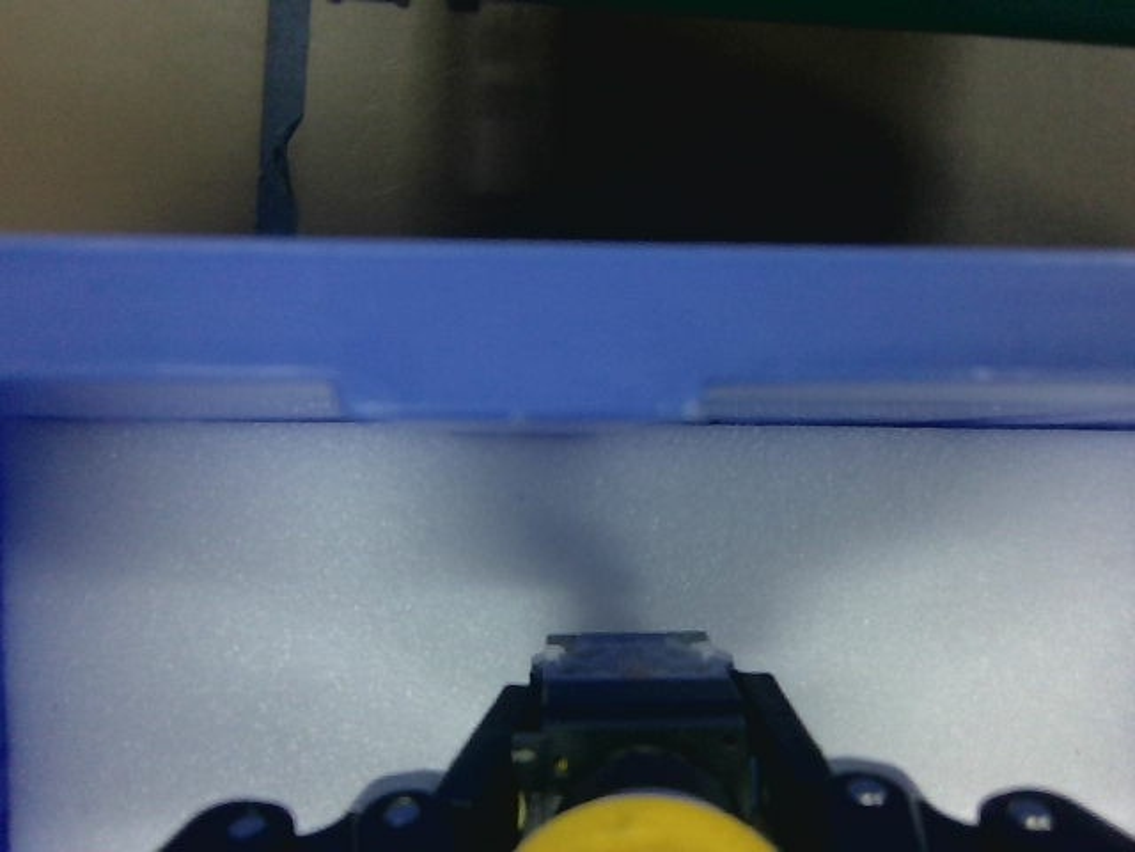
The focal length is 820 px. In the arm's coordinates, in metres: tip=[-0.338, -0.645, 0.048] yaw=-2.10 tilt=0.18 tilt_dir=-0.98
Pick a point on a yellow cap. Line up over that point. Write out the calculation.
Yellow cap: at (635, 820)
Where the gripper would land: (631, 723)
Offset right in the picture ≈ -0.008 m
Offset up in the picture ≈ 0.006 m (measured parallel to the ground, though from here the point appears below the landing spot)
Picture right, in the arm's axes = (cos(yaw), sin(yaw)) = (cos(-2.10), sin(-2.10)) = (-0.505, -0.863)
Picture up, in the arm's axes = (-sin(yaw), cos(yaw)) = (0.863, -0.505)
Move = offset right × picture right + offset up × picture up = -0.008 × (-0.505, -0.863) + 0.006 × (0.863, -0.505) = (0.009, 0.004) m
New position = tip + move = (-0.338, -0.645) + (0.009, 0.004) = (-0.329, -0.641) m
Distance to move = √(0.009² + 0.004²) = 0.010 m
Lined up before moving (within 0.02 m)? 0.010 < 0.02, so yes
